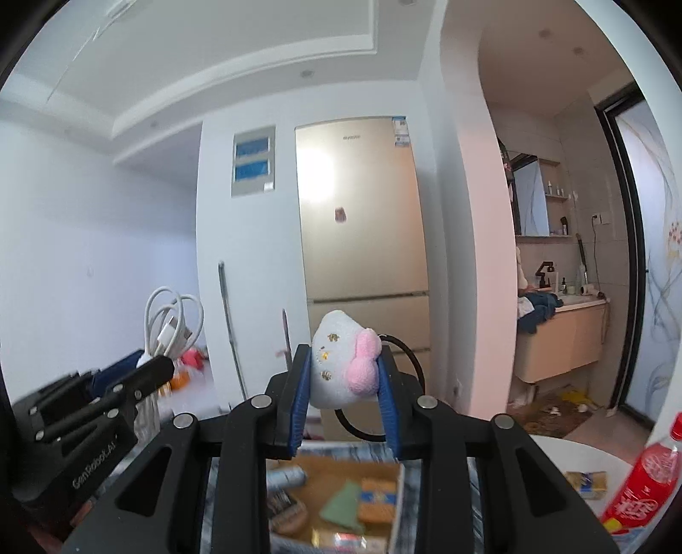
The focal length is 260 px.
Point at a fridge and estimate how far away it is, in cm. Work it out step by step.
Position in the image: (358, 195)
Edge pixels: (303, 259), (424, 249)
Size in pixels = √((424 - 303)² + (259 - 249)²) = 121 px
Actual size ≈ 51.2 cm
Depth = focal length · actual size / size in pixels = 260 · 51.2 / 121 = 110.0 cm
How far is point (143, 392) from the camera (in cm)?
11.1
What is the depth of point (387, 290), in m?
1.07
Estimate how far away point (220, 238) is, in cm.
167.4
